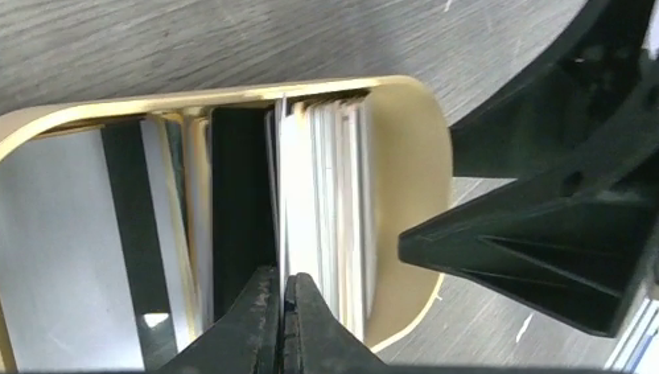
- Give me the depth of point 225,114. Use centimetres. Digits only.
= 17.2
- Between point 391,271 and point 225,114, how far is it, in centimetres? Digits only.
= 11.0
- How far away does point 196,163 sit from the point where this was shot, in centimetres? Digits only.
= 17.7
